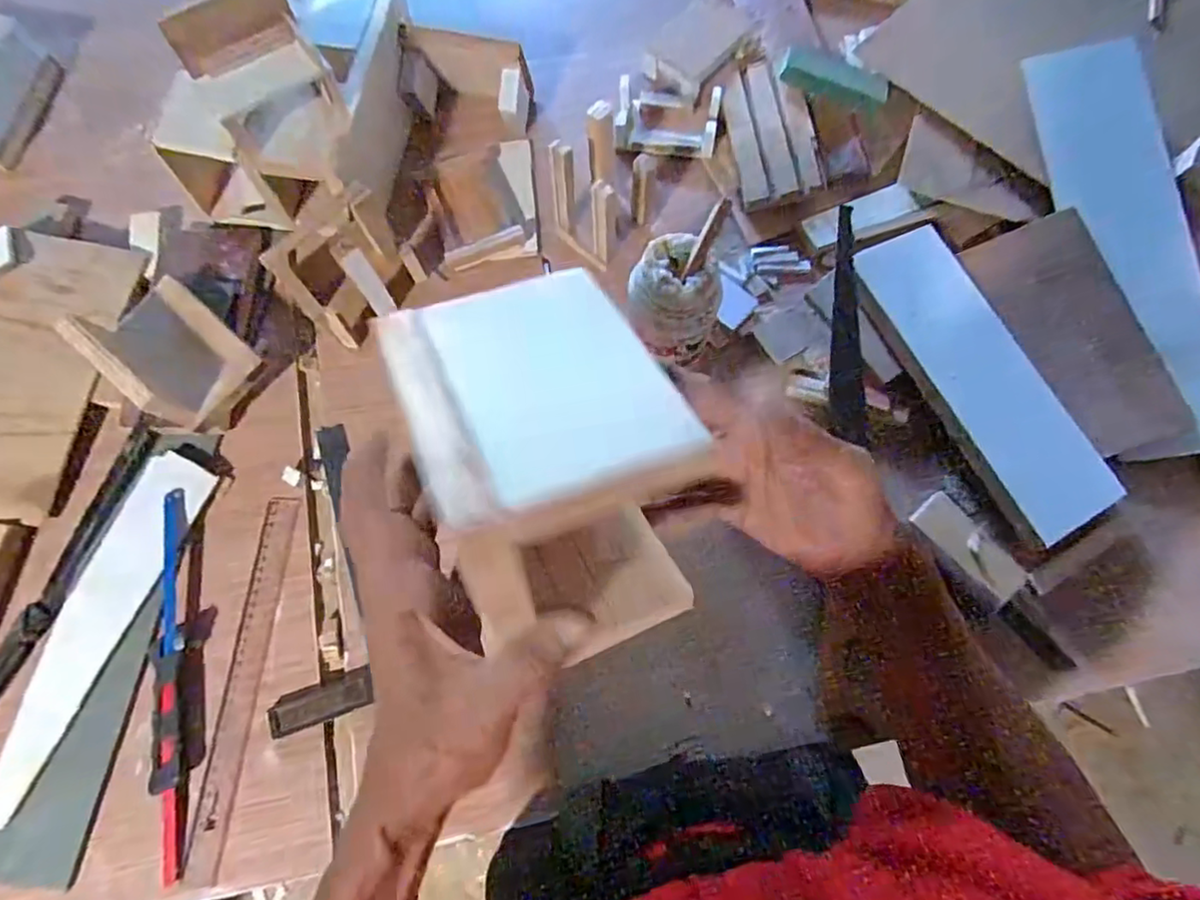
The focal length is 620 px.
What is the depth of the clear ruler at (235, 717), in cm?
52.6
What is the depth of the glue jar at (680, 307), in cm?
54.7
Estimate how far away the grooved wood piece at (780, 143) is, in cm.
66.9
